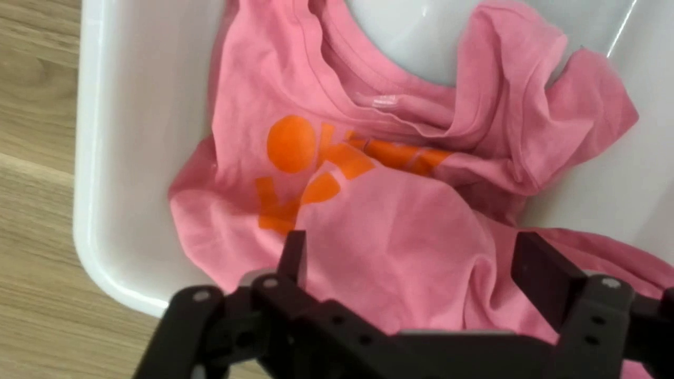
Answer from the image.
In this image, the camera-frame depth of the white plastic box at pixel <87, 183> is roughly 17 cm.
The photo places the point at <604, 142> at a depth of 19 cm.
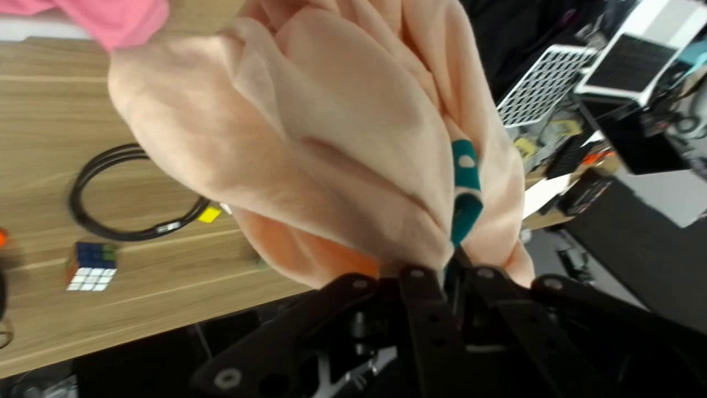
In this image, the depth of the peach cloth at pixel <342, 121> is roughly 14 cm.
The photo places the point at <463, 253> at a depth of 14 cm.
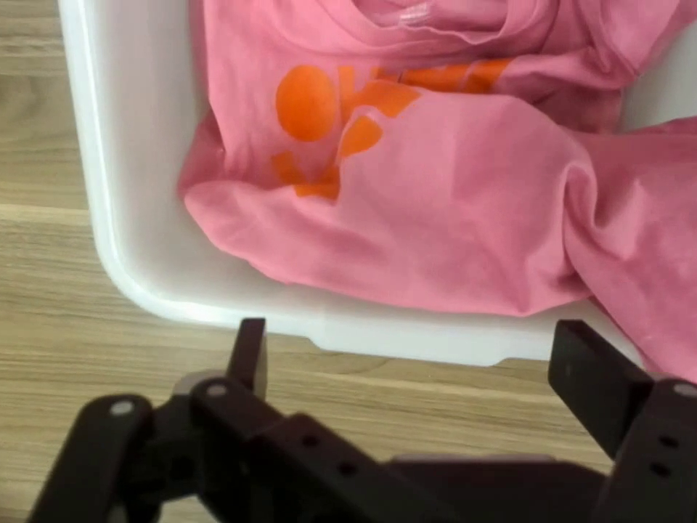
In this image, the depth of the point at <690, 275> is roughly 20 cm.
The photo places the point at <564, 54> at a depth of 24 cm.
